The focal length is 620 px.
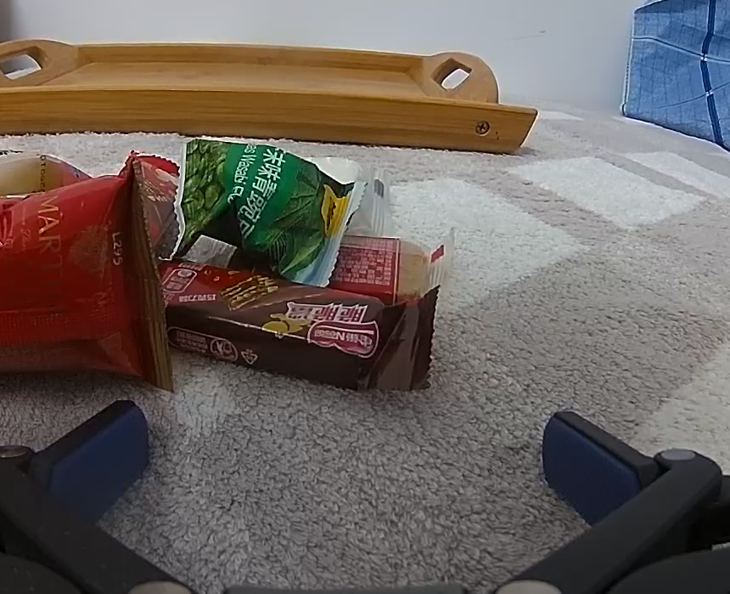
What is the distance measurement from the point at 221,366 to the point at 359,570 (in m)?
0.07

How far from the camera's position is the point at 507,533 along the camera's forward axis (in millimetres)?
135

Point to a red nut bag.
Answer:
(15, 284)

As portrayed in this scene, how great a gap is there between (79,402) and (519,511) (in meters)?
0.11

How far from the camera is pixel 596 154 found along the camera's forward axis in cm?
38.6

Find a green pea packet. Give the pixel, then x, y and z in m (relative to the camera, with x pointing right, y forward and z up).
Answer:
(261, 207), at (-0.031, 0.186, 0.026)

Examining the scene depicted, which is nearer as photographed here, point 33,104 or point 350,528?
point 350,528

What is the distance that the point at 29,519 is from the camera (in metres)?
0.07

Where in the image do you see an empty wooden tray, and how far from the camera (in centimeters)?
[219,97], 32.2 centimeters

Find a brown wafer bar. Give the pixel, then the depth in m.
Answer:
(304, 335), 0.164 m

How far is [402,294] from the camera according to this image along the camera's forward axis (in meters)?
0.19

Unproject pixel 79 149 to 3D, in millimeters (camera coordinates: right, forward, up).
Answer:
(-147, 298, 75)

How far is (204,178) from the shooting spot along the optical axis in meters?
0.20

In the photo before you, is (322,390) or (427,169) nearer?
(322,390)

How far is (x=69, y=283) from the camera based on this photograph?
138 mm

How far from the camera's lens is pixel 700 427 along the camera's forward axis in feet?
0.54

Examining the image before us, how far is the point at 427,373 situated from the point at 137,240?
0.267 feet

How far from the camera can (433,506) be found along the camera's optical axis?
14.0cm

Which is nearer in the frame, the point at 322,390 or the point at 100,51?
the point at 322,390

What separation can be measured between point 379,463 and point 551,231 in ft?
0.49

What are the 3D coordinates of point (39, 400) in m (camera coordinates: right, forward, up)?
(-0.085, 0.150, -0.028)
